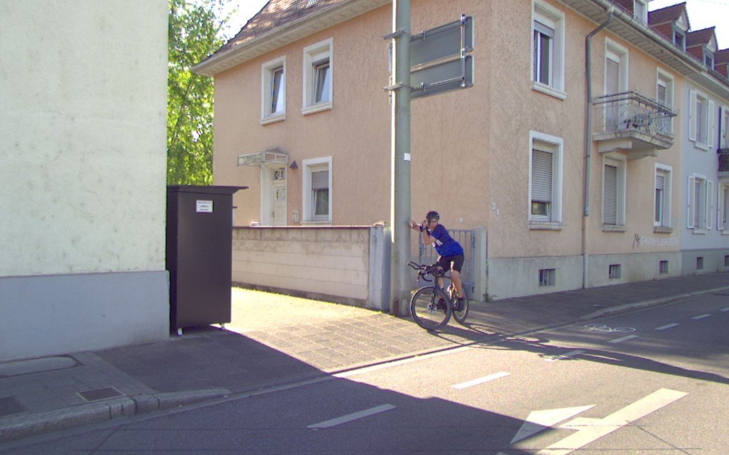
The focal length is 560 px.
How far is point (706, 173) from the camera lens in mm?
23622

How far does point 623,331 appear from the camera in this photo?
954cm

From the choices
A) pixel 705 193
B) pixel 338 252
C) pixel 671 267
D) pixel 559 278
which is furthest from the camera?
pixel 705 193

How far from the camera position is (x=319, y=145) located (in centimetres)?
1635

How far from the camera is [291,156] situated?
17261mm

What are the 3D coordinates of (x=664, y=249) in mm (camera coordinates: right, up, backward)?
(10057, -725, -20057)

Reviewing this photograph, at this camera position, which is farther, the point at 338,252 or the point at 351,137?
the point at 351,137

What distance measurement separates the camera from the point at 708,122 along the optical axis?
78.8 ft

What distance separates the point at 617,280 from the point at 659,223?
3.82 metres

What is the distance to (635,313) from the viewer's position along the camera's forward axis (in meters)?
11.6

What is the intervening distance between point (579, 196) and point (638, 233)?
4.25 m

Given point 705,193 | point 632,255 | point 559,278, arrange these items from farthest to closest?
point 705,193
point 632,255
point 559,278

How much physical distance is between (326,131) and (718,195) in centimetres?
1765

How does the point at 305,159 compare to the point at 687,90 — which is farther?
the point at 687,90

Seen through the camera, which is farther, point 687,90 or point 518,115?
point 687,90

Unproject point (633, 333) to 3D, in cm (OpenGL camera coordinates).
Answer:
(419, -161, -925)

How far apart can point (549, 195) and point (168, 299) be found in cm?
1076

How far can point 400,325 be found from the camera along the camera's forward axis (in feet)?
28.8

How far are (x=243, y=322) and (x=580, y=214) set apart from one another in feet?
35.1

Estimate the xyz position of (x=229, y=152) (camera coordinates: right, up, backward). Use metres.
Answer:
(-4.89, 2.63, -19.74)

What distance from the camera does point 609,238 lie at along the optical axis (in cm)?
1699

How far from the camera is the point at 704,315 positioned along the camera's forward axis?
11.5 m

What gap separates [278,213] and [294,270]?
6.88m
